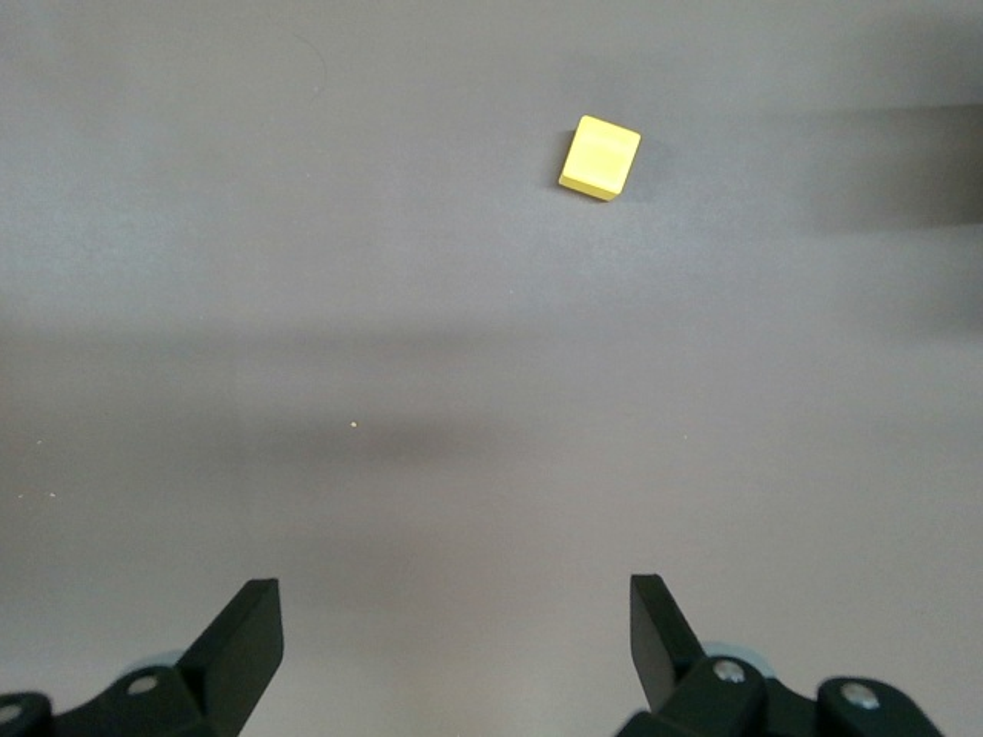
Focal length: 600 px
Do you know how wide the yellow block is?
A: 5.2 cm
B: 2.4 cm
C: 1.2 cm
Answer: A
Tell me the distance from the viewpoint to the yellow block.
A: 97.7 cm
B: 47.7 cm
Answer: B
